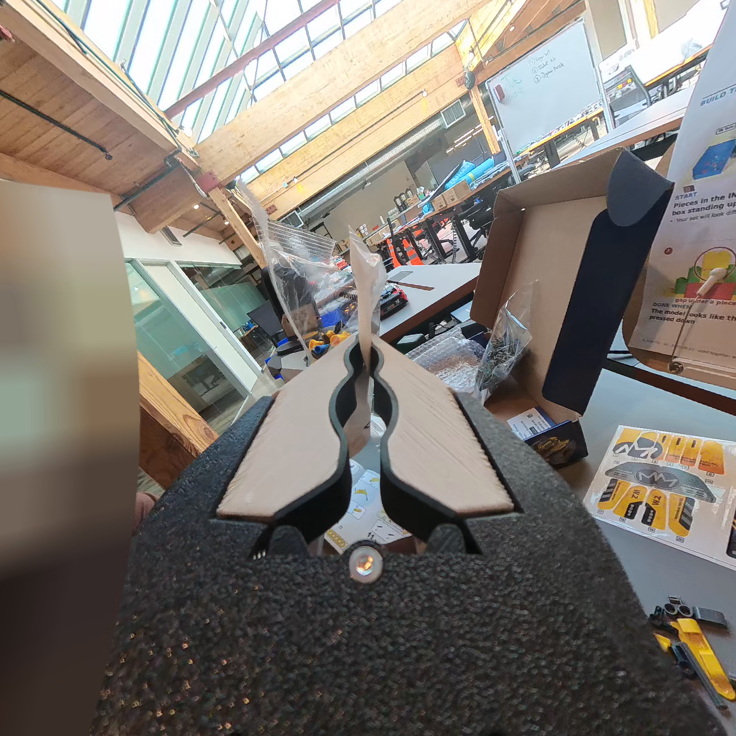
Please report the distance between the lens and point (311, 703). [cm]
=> 3.8 centimeters
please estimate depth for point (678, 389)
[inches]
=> 14.4 inches
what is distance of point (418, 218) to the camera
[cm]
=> 455.2 centimeters
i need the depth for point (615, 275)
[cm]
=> 27.7 centimeters
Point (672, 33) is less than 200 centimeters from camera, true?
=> No
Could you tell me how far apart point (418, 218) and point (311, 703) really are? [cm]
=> 509.9 centimeters
